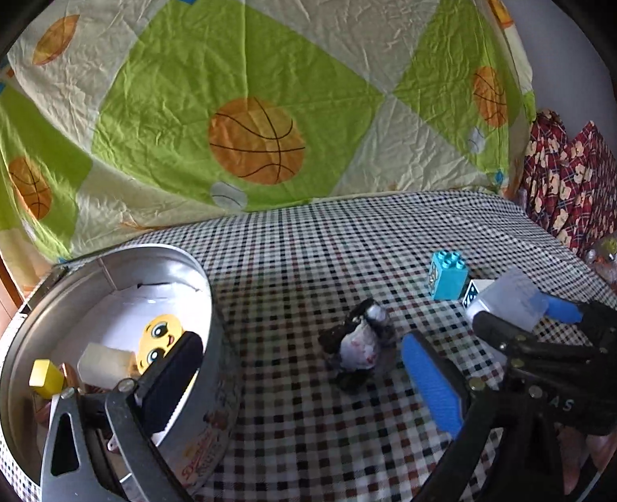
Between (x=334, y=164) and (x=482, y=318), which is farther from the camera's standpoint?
(x=334, y=164)

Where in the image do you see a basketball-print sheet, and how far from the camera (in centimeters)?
(253, 140), 35.9 centimeters

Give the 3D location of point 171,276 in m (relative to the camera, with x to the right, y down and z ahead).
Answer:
(-0.153, 0.027, 0.240)

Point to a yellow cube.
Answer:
[45, 378]

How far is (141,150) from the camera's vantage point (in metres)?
0.313

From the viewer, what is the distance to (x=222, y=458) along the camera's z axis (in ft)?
0.352

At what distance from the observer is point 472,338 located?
0.176m

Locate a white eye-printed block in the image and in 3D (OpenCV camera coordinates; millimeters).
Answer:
(473, 291), at (162, 37, 195)

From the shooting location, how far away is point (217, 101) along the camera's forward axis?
30.6 centimetres

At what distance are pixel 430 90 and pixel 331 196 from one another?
312mm

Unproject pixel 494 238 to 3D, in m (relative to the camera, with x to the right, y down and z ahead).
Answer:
(0.317, -0.026, 0.325)

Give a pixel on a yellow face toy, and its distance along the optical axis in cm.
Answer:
(158, 338), 15.1 cm

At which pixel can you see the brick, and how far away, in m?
(447, 277), 0.210 m

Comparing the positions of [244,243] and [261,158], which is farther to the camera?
[261,158]

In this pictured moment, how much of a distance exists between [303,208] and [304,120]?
16.2 centimetres

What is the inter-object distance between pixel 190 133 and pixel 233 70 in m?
0.123

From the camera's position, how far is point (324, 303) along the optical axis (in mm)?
235

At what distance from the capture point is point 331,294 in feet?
0.808

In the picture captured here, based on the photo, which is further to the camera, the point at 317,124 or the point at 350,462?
the point at 317,124

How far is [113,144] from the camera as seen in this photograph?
28.7 cm

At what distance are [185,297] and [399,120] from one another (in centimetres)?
45.3

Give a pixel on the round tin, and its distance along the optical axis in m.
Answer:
(210, 312), 0.134 m

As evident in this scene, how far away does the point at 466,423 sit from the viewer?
0.046 metres
